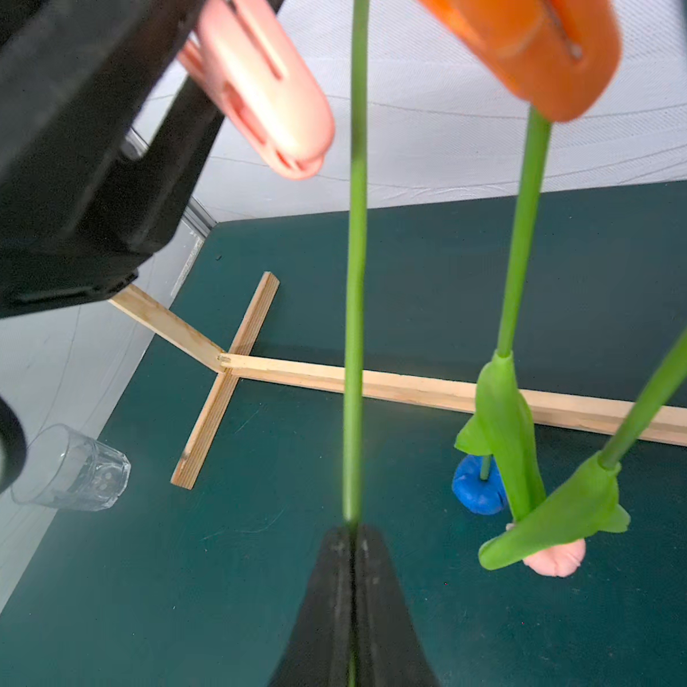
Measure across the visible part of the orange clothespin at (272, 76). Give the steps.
Actual size ≈ 1.9 cm
Edge pixels: (227, 116), (298, 54)
Apparent size = √((298 - 227)² + (116 - 54)²) = 94 px
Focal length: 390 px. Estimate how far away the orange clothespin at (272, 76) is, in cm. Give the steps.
Distance = focal length · actual size / apparent size = 390 · 1.9 / 94 = 7.9 cm
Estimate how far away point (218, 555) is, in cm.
38.5
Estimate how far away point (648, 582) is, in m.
0.251
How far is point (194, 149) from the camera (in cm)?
10.1
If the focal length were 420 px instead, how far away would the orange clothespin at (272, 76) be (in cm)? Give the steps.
Distance = focal length · actual size / apparent size = 420 · 1.9 / 94 = 8.5 cm
